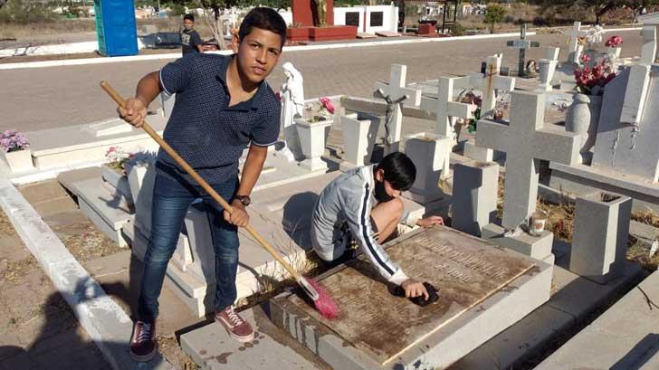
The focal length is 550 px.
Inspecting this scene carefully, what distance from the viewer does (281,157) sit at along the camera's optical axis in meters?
5.90

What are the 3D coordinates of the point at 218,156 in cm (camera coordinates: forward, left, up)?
(264, 53, 13)

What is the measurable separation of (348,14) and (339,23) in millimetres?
596

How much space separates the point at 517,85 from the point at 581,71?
17.9ft

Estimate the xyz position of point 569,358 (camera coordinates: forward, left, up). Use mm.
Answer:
(2514, -1094, -791)

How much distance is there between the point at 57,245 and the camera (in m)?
4.00

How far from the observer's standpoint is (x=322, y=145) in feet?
18.6

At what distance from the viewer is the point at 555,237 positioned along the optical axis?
167 inches

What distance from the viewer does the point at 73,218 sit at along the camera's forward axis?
5090 mm

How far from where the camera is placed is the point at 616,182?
4836 mm

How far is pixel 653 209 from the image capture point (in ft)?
15.1

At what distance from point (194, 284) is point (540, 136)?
2.33m

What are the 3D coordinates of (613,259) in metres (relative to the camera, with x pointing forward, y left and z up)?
(3.43, -1.76, -0.46)

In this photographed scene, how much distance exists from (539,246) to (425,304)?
111cm

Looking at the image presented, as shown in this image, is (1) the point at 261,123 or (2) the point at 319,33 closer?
(1) the point at 261,123

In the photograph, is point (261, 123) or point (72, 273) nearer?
point (261, 123)

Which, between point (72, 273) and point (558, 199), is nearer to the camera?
point (72, 273)

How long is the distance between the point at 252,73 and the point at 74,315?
201 centimetres

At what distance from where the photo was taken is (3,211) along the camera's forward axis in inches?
195

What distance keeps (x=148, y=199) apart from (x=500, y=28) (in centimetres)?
3367

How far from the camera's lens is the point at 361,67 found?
15367mm

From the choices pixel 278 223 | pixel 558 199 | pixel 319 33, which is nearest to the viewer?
pixel 278 223

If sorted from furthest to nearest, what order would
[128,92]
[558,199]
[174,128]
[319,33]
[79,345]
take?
[319,33]
[128,92]
[558,199]
[79,345]
[174,128]
